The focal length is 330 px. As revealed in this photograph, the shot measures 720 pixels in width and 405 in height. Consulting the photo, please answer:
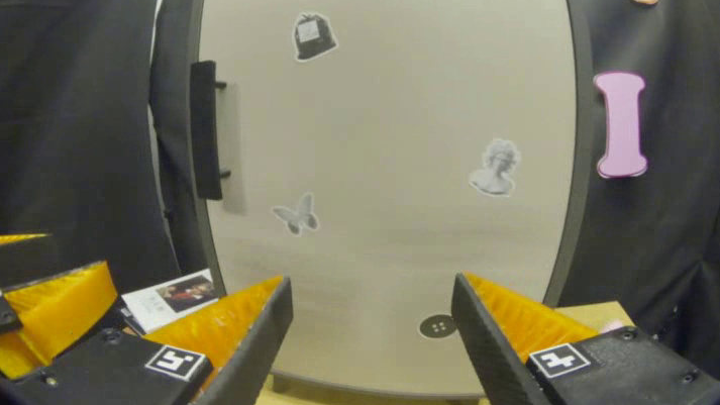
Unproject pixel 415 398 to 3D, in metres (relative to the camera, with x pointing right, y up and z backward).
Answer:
(0.074, -0.320, -0.374)

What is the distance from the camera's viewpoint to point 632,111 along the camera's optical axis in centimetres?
56.9

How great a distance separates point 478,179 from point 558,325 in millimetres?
180

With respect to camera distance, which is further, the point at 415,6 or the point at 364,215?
the point at 364,215

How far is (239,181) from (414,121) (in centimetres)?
17.7

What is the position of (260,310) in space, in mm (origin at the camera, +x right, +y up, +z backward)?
(-40, -51, -122)

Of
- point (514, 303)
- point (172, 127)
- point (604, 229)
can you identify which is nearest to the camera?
point (514, 303)

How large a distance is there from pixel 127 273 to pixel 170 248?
207 mm

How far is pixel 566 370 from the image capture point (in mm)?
63

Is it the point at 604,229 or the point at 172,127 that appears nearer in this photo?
the point at 604,229

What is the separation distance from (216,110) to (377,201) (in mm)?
183

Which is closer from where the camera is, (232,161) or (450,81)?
(450,81)

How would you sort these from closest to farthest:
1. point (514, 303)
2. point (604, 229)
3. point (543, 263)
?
point (514, 303)
point (543, 263)
point (604, 229)

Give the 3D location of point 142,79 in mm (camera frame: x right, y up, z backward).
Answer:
(-688, 403, -772)

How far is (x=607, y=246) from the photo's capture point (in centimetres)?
66.6

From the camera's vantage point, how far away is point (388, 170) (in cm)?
26.6

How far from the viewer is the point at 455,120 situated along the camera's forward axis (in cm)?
24.1

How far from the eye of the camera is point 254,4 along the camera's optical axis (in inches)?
9.39

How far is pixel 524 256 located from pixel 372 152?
17.7 cm

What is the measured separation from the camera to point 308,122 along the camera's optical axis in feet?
0.872

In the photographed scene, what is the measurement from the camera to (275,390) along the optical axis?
51.2 centimetres

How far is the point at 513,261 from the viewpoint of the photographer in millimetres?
272

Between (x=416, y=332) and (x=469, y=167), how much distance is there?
20.7 cm
